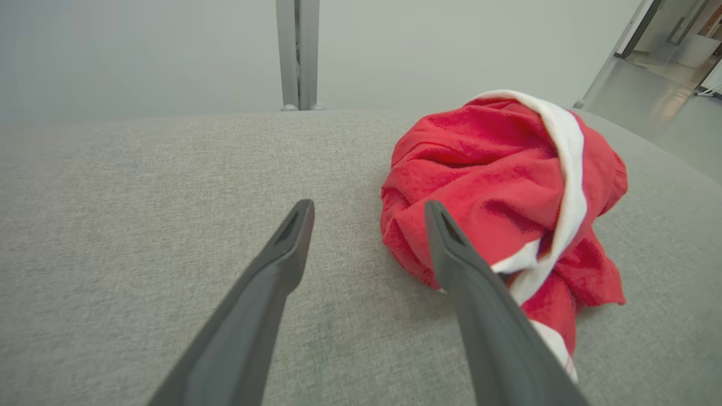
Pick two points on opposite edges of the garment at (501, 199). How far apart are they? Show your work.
Actual size ≈ 15.7 cm
Endpoints: (403, 136), (619, 276)
Apparent size = √((619 - 403)² + (276 - 136)²) = 257 px
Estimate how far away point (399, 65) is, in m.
0.63
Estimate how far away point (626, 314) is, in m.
0.17
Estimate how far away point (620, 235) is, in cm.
22.5
